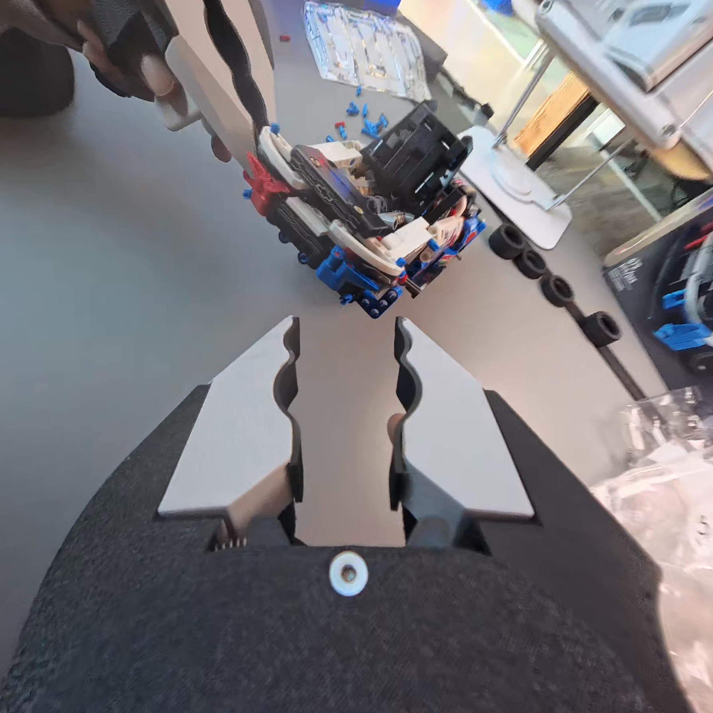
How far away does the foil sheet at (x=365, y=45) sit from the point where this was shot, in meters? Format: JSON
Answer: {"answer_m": 0.474}
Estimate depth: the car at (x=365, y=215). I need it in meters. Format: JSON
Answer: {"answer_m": 0.156}
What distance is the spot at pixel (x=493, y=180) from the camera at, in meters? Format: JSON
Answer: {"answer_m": 0.487}
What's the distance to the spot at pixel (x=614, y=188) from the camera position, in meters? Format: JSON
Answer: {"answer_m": 2.763}
